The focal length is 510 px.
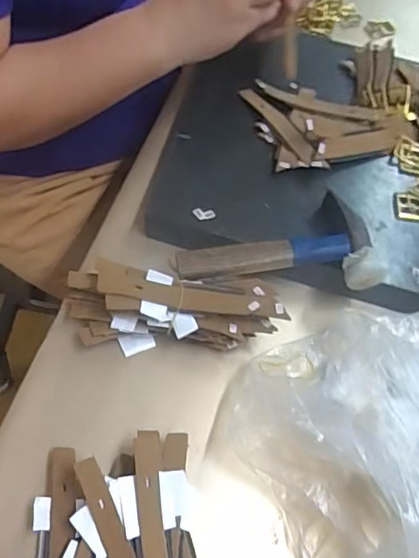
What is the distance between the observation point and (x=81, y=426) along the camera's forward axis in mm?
353

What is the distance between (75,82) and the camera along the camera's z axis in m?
0.462

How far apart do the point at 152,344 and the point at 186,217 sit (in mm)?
120

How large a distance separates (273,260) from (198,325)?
89 millimetres

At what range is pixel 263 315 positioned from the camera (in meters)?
0.397

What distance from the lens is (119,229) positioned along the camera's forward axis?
46.8 cm

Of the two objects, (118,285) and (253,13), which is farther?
(253,13)

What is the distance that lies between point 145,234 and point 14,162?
213 millimetres

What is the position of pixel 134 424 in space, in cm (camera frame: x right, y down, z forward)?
(-5.6, 10.9, 36.0)

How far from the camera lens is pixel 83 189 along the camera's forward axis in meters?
0.587

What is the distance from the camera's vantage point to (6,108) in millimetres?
454

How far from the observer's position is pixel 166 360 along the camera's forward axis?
0.398m

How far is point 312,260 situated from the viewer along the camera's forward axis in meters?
0.441

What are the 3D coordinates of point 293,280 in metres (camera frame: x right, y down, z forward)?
(0.070, 0.007, 0.463)

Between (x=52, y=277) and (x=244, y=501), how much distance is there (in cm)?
38.5

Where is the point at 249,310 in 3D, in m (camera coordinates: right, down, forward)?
(0.027, 0.028, 0.390)

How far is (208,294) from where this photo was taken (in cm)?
39.5

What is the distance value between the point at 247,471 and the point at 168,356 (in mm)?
108

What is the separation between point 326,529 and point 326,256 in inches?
8.42
